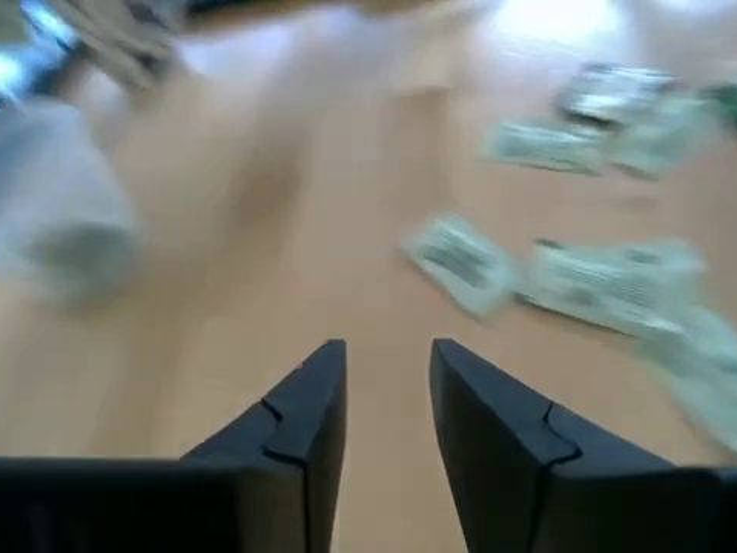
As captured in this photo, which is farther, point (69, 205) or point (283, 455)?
point (69, 205)

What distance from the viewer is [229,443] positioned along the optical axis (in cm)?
6.3

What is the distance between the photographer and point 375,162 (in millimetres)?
311

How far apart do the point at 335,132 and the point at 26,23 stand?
239 millimetres

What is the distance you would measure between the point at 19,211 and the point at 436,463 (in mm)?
226

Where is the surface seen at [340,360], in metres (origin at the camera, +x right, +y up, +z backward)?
(-0.006, -0.016, -0.095)

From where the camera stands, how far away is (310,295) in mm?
262

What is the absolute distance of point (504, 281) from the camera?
0.240 m

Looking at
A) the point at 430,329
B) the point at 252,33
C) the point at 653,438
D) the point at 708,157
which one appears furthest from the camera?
the point at 252,33

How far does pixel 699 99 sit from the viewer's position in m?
0.278

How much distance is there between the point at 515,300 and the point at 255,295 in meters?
0.135

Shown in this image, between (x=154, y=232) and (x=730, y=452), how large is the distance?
317 millimetres

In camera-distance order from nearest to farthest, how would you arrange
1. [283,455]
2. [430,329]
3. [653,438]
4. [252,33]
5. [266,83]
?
1. [283,455]
2. [653,438]
3. [430,329]
4. [266,83]
5. [252,33]

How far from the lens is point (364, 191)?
0.298 meters

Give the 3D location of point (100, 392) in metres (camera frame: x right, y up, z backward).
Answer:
(-0.145, -0.063, -0.256)

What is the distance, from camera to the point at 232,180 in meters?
0.334

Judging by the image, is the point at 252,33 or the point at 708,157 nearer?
the point at 708,157

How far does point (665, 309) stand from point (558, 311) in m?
0.041

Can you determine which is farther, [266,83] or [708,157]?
[266,83]

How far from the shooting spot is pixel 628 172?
26.1 cm

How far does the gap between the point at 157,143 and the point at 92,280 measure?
145 millimetres

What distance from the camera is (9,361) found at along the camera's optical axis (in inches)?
11.19

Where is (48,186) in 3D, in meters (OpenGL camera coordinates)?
(-0.160, 0.045, -0.235)
